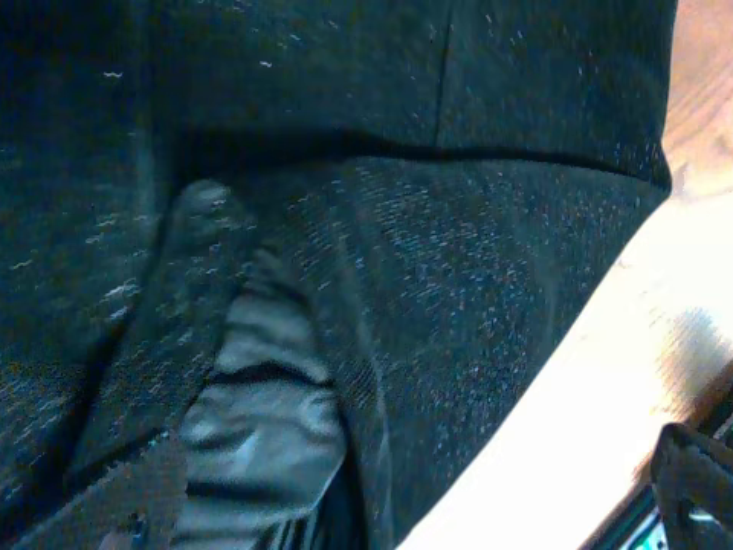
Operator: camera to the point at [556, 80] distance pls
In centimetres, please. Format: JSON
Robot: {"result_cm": 34.1}
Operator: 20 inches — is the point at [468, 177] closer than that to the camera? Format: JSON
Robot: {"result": true}
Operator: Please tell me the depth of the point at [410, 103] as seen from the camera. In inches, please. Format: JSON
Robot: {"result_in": 11.9}
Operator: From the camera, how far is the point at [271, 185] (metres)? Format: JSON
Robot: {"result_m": 0.258}
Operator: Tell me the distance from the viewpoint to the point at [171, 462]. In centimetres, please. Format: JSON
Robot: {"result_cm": 9.9}
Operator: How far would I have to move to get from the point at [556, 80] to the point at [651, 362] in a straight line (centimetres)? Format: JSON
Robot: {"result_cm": 24.2}
